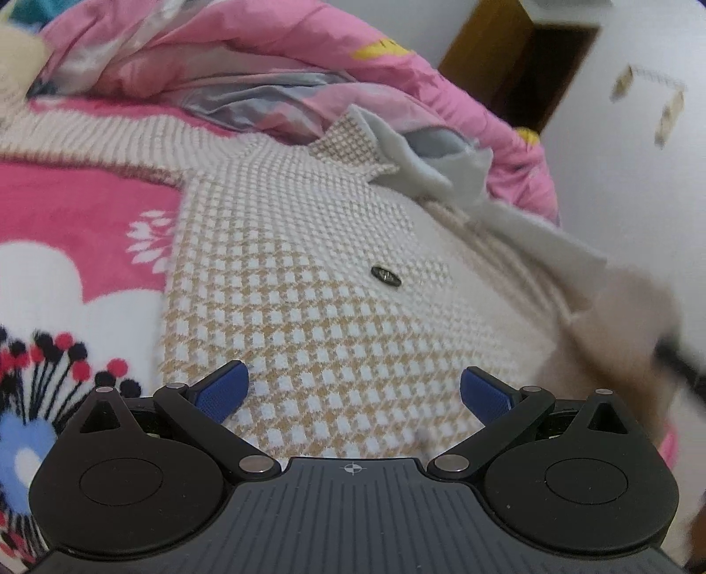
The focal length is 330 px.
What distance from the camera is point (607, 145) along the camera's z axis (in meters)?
1.272

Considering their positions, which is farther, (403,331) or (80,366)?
(403,331)

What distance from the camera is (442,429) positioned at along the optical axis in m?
0.172

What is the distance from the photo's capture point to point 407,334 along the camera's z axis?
206 mm

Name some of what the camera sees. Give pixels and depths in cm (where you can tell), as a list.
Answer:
- checked coat [318,309]: 19.2 cm
- bed [66,212]

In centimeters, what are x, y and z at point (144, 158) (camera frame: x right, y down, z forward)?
(-19.7, -12.2, 24.5)

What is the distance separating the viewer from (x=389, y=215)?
404 mm

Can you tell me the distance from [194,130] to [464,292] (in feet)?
1.267

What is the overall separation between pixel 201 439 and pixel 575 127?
87.83 inches

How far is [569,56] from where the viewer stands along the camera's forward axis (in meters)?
1.528

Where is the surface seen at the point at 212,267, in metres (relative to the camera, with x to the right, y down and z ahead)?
(-0.084, -0.013, 0.182)

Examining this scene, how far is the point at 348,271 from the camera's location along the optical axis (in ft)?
0.778

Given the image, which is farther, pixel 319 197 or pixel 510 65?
pixel 510 65

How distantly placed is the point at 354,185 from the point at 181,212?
0.281m

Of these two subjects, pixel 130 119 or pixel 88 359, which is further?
pixel 130 119

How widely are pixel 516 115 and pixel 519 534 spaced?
2.742 m

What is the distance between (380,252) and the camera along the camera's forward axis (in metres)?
0.305

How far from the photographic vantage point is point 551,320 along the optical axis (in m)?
0.359
